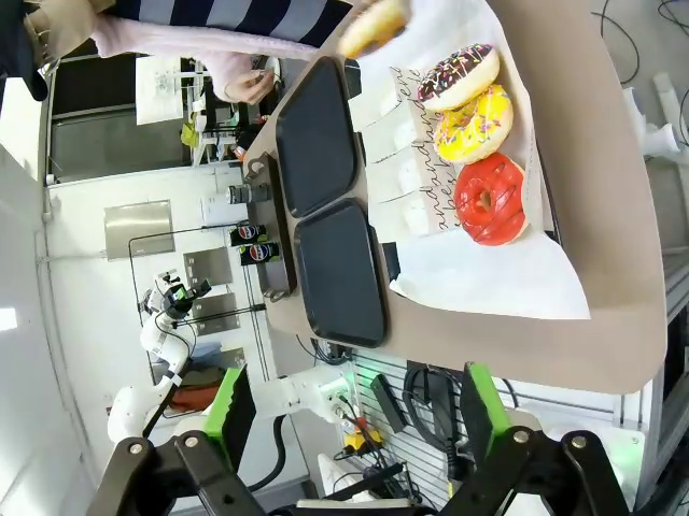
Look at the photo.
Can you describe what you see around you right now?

I see a table holding donuts on white paper beside dark trays, with my gripper's green-tipped fingers at the edge of the view. A person in a striped top is next to the table, and white robot arms and cables are visible in the room behind it. The whole view appears turned on its side.

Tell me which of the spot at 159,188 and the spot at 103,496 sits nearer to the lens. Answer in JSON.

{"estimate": "spot at 103,496"}

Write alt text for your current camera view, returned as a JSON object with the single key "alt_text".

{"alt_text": "Sideways view from a robot gripper of a table with donuts and dark trays, with a person beside it and white robot arms in the background."}

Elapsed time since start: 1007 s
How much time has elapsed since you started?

1007 seconds

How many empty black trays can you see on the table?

There are two empty black trays on the table.

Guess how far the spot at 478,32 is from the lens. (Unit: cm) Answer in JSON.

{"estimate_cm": 34.2}

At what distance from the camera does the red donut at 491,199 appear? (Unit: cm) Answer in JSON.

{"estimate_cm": 35.3}

